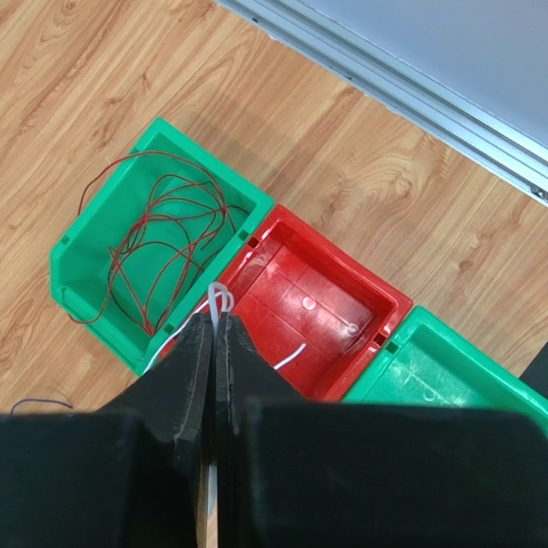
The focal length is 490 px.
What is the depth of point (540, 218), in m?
0.40
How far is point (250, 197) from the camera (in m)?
0.37
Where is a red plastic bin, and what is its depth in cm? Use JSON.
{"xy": [313, 299], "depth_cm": 42.3}
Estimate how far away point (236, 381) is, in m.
0.09
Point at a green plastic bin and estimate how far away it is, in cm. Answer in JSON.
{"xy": [431, 370], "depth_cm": 39.8}
